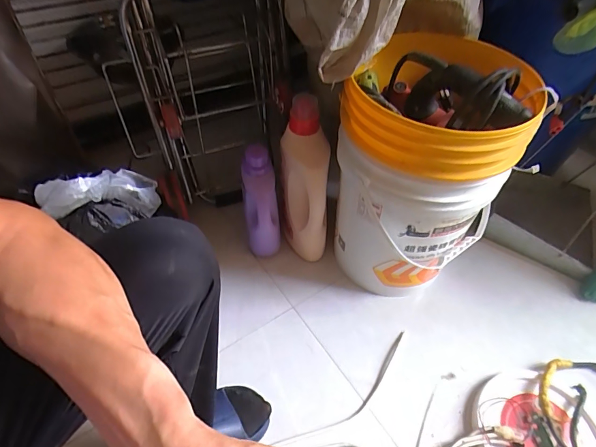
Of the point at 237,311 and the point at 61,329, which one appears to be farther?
the point at 237,311

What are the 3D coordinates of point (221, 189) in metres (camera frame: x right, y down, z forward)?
(-0.204, -0.090, 1.024)

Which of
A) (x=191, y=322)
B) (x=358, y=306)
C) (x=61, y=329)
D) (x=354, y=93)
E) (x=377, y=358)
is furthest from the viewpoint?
(x=358, y=306)

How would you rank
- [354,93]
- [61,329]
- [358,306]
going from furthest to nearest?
[358,306]
[354,93]
[61,329]

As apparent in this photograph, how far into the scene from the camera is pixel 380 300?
86.5 centimetres

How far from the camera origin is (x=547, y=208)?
1.09m

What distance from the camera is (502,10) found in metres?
0.78

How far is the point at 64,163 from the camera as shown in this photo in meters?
0.98

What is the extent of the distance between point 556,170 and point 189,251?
3.475 feet

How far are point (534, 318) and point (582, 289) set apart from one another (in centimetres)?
13.3

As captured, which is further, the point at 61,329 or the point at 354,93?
the point at 354,93

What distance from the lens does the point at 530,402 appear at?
2.314 feet

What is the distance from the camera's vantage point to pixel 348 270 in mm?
897

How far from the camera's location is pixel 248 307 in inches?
32.86

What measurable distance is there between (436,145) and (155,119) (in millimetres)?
573

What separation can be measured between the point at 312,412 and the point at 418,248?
0.36m

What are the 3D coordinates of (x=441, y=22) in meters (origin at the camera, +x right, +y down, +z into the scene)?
(0.240, -0.336, 0.643)

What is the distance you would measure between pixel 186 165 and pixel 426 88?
0.57m

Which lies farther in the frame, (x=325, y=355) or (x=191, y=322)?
(x=325, y=355)

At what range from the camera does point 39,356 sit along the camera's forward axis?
284mm

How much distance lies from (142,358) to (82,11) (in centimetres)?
83.9

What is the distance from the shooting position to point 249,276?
0.90 metres

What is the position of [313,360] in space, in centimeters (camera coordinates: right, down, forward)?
(3.2, 27.6, 77.6)
